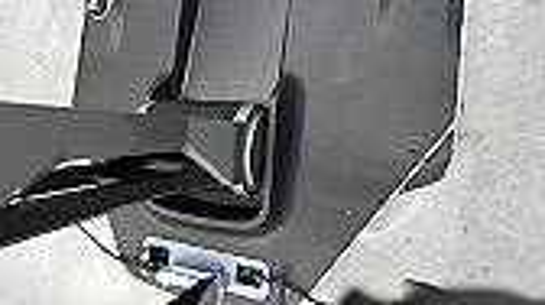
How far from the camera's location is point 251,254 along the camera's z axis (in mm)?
411

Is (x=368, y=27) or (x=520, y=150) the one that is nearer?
(x=368, y=27)

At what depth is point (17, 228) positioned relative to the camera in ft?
0.529

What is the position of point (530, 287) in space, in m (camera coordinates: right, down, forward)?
(0.507, 0.266, 0.573)

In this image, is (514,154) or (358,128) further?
(514,154)

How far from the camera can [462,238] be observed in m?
0.612

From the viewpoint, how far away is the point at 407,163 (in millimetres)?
363

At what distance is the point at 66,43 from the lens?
94.3cm

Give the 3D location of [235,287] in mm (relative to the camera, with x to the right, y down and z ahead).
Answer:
(-52, 193, 417)

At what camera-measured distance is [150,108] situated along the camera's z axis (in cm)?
39.2

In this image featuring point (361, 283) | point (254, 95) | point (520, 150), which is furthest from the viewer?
point (361, 283)

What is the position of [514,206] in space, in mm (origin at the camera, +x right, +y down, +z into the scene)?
(482, 107, 582)

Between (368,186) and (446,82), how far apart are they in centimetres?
15.9

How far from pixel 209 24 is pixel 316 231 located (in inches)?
15.53

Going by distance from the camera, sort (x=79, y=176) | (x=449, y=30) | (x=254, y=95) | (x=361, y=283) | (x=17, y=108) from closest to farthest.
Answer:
(x=17, y=108) < (x=79, y=176) < (x=449, y=30) < (x=254, y=95) < (x=361, y=283)

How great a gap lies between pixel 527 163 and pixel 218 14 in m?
0.650

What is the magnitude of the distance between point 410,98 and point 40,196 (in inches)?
15.27

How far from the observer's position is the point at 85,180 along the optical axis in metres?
0.308

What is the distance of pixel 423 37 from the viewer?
371 mm

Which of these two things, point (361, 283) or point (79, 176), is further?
point (361, 283)

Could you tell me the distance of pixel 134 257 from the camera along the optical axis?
49.2 centimetres

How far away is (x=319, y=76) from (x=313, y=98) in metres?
0.033

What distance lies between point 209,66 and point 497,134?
57.4 cm
